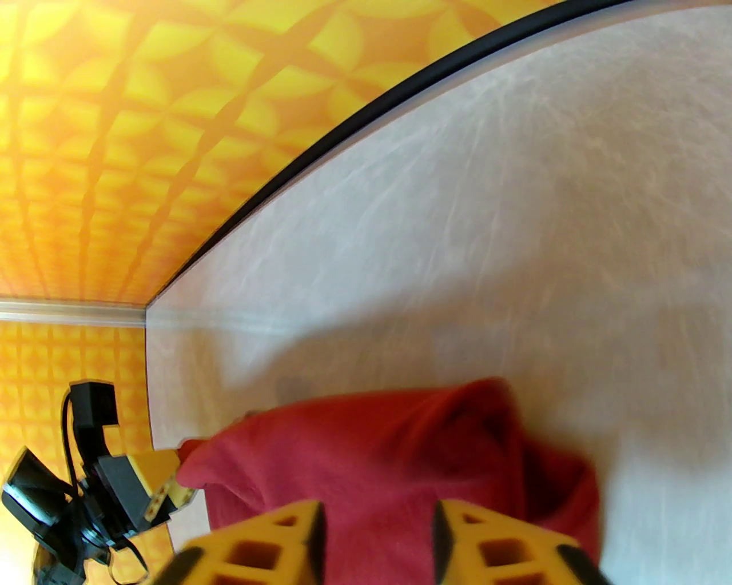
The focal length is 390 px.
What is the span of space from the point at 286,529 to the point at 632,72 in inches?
6.63

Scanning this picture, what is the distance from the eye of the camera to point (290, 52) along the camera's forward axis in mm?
145

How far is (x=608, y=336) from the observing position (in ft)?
0.322

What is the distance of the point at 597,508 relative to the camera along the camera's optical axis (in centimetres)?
9.2

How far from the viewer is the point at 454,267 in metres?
0.141

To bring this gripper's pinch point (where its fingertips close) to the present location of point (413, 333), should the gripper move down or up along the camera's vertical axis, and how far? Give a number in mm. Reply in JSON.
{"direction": "up", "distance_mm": 41}

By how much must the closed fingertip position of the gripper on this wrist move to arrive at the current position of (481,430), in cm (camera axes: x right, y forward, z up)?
(3.7, 3.3, 0.9)

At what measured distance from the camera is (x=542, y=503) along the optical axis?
0.105 metres

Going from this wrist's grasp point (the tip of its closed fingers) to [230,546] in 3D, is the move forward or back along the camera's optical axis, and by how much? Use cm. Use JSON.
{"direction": "back", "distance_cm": 2.7}

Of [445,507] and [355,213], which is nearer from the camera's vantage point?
[445,507]

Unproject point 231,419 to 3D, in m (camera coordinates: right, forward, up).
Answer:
(-0.108, 0.281, -0.084)

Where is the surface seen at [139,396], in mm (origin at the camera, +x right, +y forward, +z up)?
(-439, 623, -159)

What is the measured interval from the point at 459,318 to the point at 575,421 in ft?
0.187

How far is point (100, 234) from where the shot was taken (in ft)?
1.012

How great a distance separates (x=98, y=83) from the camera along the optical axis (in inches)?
5.07

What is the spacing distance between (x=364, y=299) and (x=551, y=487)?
0.113 metres

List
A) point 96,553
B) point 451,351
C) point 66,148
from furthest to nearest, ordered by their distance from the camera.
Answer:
1. point 96,553
2. point 66,148
3. point 451,351

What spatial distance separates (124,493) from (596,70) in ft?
1.174

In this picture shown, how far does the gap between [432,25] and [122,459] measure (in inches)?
12.82

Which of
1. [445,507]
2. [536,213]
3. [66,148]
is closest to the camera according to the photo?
[445,507]

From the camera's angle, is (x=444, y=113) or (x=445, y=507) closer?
(x=445, y=507)

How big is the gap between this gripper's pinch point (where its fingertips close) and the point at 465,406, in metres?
0.050

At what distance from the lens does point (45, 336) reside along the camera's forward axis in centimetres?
50.5

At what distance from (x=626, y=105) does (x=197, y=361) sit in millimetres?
380

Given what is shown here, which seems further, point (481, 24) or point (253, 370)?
point (253, 370)

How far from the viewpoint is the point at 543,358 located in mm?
114

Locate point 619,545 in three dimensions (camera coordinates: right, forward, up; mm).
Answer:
(80, 83, -75)
